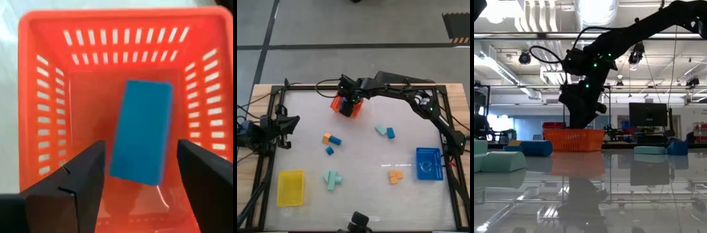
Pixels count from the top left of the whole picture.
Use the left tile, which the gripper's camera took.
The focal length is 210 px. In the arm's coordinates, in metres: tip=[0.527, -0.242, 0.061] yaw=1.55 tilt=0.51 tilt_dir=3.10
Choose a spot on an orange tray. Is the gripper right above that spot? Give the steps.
Orange tray: at (44, 116)
Going straight down, the gripper lands at: (143, 149)
Error right in the image ≈ -0.058 m
Error up in the image ≈ 0.019 m
Image right, in the arm's axes = (cos(yaw), sin(yaw)) = (cos(1.55), sin(1.55)) = (0.021, 1.000)
Image up, in the arm's axes = (-sin(yaw), cos(yaw)) = (-1.000, 0.021)
Move = error right · image right + error up · image up = -0.058 · (0.021, 1.000) + 0.019 · (-1.000, 0.021) = (-0.020, -0.058) m
New position = tip + move = (0.527, -0.242) + (-0.020, -0.058) = (0.507, -0.300) m
Distance to move = √((-0.020)² + (-0.058)²) = 0.061 m
Lined up (within 0.02 m)? 0.061 ≥ 0.02, so no
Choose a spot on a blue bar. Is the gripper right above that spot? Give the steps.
Blue bar: at (141, 131)
Going straight down, the gripper lands at: (143, 149)
Error right in the image ≈ -0.002 m
Error up in the image ≈ 0.011 m
Image right, in the arm's axes = (cos(yaw), sin(yaw)) = (cos(1.55), sin(1.55)) = (0.021, 1.000)
Image up, in the arm's axes = (-sin(yaw), cos(yaw)) = (-1.000, 0.021)
Move = error right · image right + error up · image up = -0.002 · (0.021, 1.000) + 0.011 · (-1.000, 0.021) = (-0.011, -0.002) m
New position = tip + move = (0.527, -0.242) + (-0.011, -0.002) = (0.516, -0.244) m
Distance to move = √((-0.011)² + (-0.002)²) = 0.011 m
Lined up (within 0.02 m)? 0.011 < 0.02, so yes
